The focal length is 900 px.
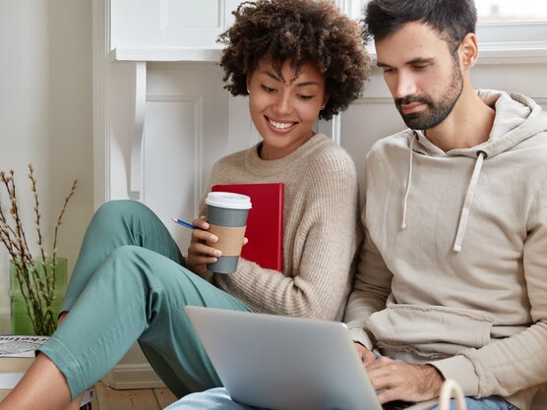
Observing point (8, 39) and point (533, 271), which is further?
point (8, 39)

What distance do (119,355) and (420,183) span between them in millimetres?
682

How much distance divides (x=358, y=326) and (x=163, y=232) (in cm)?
51

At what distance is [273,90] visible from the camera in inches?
82.1

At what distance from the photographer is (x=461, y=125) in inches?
70.8

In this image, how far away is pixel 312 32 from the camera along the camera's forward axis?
2013 millimetres

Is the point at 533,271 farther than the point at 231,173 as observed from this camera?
No

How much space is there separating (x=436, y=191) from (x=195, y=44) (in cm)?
93

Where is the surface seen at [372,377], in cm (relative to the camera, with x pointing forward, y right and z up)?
(153, 17, -29)

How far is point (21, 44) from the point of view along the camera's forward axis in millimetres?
2780

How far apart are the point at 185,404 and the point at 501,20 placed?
1.33 metres

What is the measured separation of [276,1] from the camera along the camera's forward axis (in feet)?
6.86

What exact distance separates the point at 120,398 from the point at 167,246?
2.07ft

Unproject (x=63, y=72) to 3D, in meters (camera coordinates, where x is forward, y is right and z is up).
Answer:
(2.80, -0.65, 0.41)

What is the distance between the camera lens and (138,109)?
2327 mm

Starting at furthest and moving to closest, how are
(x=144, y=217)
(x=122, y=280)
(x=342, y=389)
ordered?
(x=144, y=217) > (x=122, y=280) > (x=342, y=389)

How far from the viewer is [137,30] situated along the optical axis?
7.92 feet

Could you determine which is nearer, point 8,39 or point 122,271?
point 122,271

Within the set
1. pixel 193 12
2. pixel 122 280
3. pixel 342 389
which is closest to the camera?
pixel 342 389

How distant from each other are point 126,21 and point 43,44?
49 cm

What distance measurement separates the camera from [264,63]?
82.0 inches

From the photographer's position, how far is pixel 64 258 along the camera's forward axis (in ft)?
9.28

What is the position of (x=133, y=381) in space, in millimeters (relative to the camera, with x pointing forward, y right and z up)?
(2571, -400, -505)
